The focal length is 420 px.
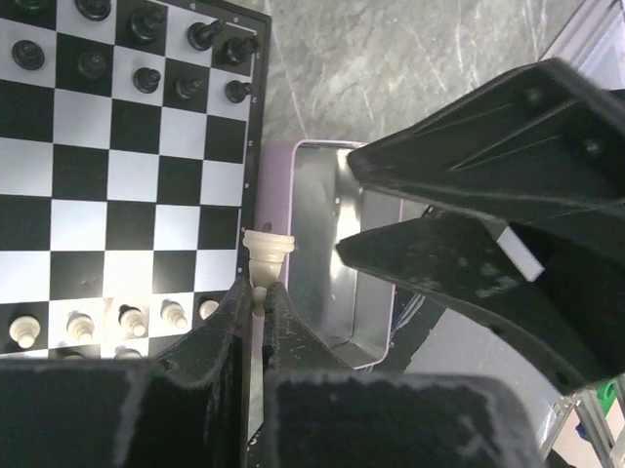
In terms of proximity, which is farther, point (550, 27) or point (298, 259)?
point (550, 27)

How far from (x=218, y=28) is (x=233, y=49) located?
0.053ft

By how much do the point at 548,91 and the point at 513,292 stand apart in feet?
0.29

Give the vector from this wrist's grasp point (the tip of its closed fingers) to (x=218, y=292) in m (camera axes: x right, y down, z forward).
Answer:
(-0.054, 0.026, 0.168)

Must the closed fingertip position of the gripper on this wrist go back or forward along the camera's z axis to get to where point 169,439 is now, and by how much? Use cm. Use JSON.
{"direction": "back", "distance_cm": 10.8}

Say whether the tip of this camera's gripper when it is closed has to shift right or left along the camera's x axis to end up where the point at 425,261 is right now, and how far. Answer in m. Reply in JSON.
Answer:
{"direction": "right", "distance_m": 0.071}

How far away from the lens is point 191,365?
7.4cm

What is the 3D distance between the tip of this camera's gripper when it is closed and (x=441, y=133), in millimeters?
89

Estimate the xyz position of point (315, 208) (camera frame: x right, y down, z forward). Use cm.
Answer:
(0.2, -2.3, 37.4)

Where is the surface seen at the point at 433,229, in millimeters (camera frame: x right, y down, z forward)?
(59, -2, 214)

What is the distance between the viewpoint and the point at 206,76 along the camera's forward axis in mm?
285

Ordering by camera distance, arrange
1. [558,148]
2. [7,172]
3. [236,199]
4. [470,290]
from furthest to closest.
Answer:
[236,199]
[7,172]
[470,290]
[558,148]

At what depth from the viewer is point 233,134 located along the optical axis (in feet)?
1.00

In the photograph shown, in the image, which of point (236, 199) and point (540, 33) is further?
point (540, 33)

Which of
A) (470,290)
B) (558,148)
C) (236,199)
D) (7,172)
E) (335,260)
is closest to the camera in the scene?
(558,148)

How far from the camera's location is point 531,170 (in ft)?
0.50

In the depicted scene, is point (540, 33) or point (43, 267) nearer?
point (43, 267)

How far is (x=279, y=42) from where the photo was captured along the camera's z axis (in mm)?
331

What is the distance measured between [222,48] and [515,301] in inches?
9.43

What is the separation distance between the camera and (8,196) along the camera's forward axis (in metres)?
0.23

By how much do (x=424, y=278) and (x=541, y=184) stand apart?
6.8 cm

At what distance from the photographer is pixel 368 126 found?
39.9cm

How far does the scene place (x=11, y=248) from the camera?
0.23 metres

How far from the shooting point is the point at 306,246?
0.38 m

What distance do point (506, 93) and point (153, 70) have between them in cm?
20.1

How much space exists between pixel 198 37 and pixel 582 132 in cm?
22.6

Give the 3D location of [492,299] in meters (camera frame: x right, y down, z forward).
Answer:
(0.080, 0.029, 0.194)
